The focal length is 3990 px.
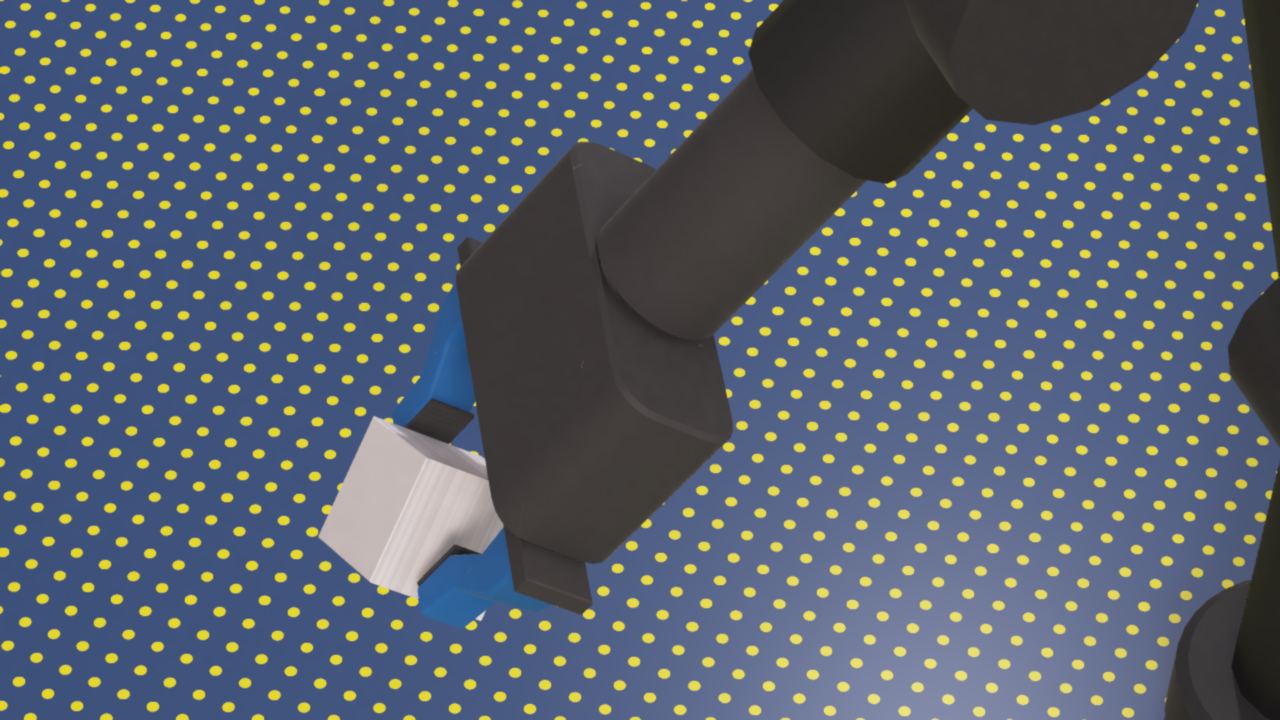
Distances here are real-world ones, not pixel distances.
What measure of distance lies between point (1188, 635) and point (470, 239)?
0.371m

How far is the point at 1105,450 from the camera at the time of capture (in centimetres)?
146.7

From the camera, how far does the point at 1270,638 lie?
132.0cm

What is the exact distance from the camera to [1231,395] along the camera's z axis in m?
1.487

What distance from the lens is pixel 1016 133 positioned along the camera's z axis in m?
1.575

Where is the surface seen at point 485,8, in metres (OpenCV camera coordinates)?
(-0.062, -0.142, 1.612)

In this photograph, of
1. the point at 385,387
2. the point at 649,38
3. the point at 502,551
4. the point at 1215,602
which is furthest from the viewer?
the point at 649,38

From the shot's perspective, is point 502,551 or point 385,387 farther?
point 385,387

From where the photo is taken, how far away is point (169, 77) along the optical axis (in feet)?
5.182

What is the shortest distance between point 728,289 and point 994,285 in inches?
20.10

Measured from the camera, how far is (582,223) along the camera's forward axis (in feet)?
3.436

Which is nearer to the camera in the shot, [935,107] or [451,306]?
[935,107]

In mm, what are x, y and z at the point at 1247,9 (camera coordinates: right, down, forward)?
(166, -96, 1092)

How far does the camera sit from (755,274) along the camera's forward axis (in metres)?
1.021

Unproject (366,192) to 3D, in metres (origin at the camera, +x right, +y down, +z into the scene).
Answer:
(-0.106, -0.065, 1.542)

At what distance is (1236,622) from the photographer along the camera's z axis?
1.372m

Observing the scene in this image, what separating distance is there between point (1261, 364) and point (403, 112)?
44.2 centimetres

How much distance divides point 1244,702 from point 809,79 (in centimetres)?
44.5

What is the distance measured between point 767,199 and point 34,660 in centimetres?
47.7

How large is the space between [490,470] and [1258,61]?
0.805 feet

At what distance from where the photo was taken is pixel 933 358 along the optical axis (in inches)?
58.84

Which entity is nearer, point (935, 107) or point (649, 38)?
point (935, 107)

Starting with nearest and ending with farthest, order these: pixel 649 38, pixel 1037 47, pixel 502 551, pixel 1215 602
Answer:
pixel 1037 47
pixel 502 551
pixel 1215 602
pixel 649 38
